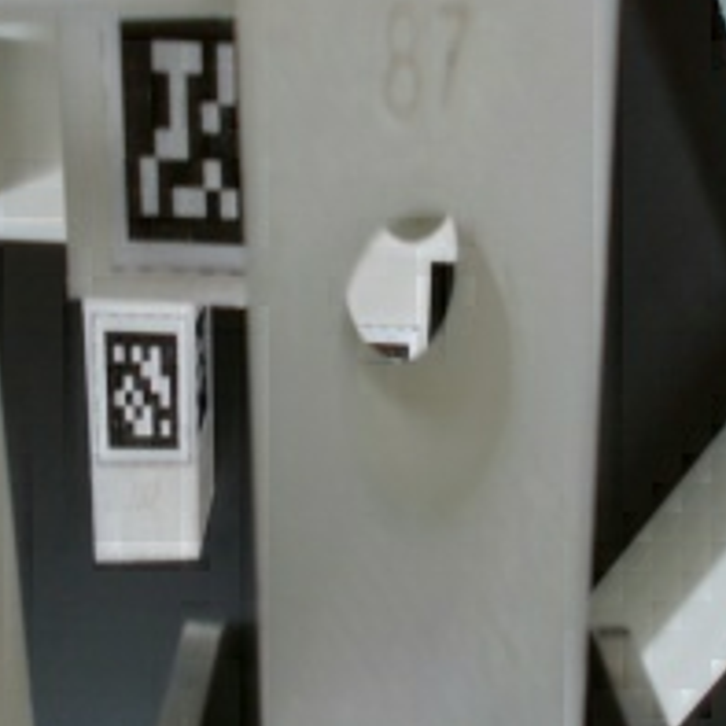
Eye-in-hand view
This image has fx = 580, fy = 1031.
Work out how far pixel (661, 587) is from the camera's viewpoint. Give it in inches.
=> Depth: 7.7 inches.
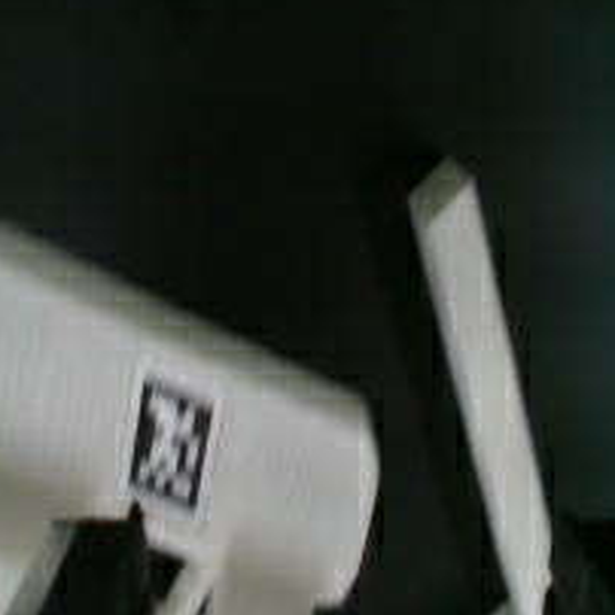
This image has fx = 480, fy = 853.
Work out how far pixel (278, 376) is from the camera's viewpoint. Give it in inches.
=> Depth: 5.9 inches.
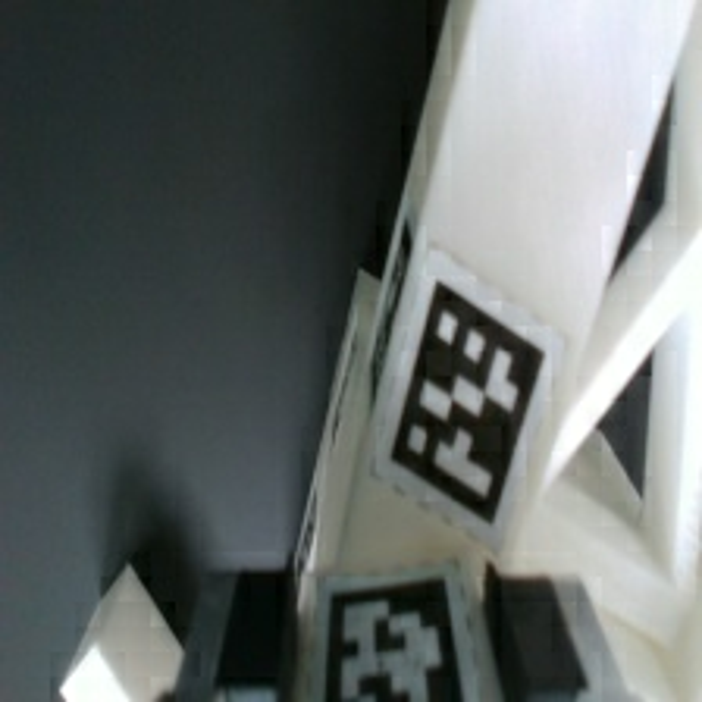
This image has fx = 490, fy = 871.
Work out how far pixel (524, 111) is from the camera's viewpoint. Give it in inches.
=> Depth: 2.9 inches.
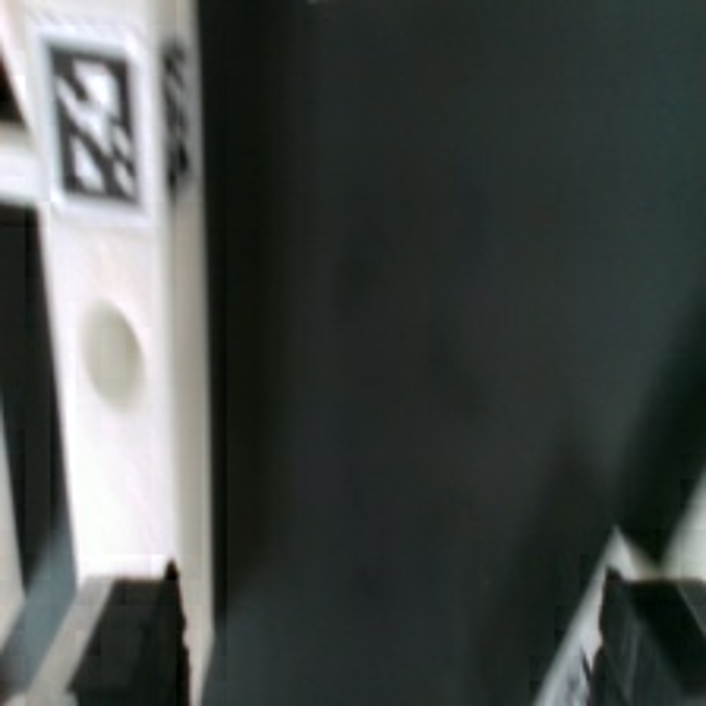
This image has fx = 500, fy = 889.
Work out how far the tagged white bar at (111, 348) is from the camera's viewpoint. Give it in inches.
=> Depth: 5.0 inches.
